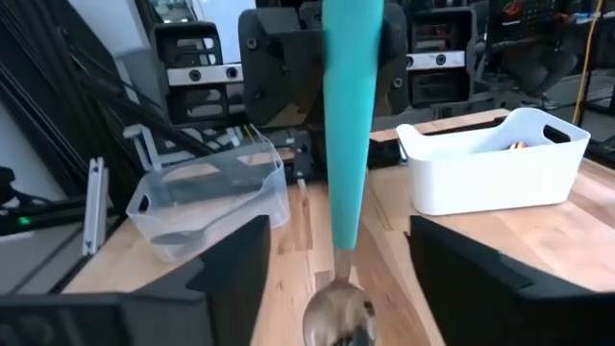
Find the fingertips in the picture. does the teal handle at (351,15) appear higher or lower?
higher
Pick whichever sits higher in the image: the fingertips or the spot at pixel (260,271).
the fingertips
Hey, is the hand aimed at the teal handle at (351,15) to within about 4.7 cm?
no
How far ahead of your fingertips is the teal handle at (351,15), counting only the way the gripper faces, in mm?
about 7 mm
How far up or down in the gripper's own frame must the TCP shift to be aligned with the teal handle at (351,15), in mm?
67 mm up
